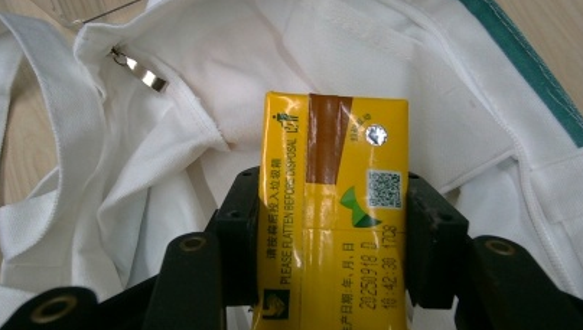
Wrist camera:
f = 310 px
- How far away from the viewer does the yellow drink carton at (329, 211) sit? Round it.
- 3 in
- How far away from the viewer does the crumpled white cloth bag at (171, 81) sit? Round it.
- 7 in
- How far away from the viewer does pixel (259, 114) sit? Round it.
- 7 in
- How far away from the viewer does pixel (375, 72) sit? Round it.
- 7 in
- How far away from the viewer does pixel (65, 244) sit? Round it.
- 6 in
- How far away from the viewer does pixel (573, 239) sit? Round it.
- 5 in
